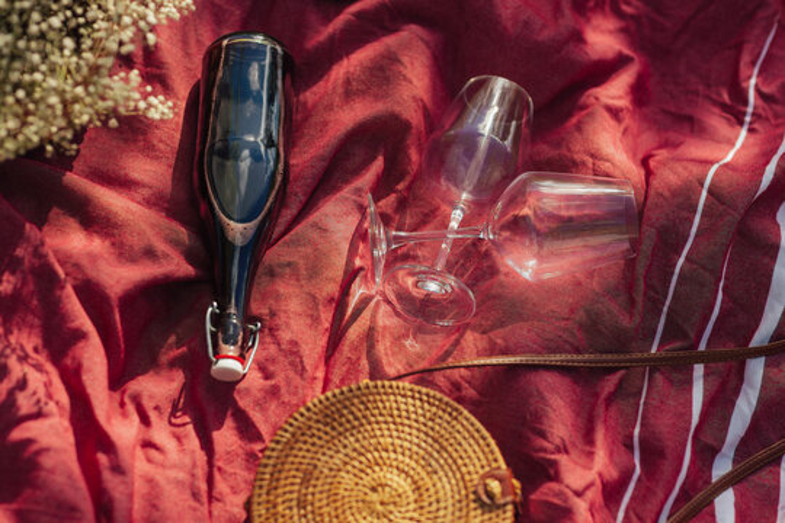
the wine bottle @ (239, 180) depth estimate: 93.8 centimetres
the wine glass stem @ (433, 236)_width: 0.8 centimetres
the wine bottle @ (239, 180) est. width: 7.4 centimetres
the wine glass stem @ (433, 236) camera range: 99.2 centimetres
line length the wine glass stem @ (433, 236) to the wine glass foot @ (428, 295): 5.3 centimetres
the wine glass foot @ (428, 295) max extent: 8.2 centimetres
